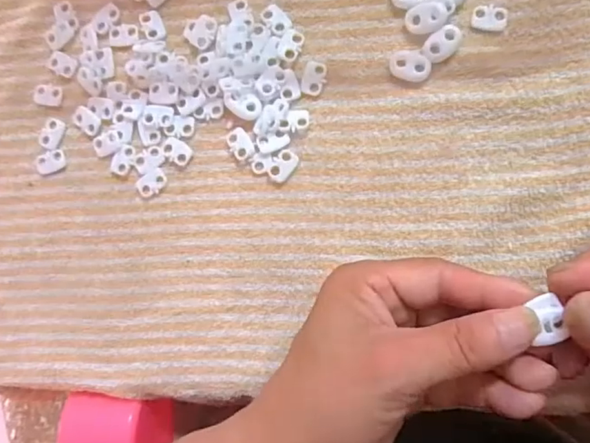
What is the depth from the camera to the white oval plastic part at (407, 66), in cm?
27.8
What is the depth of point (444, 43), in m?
0.273
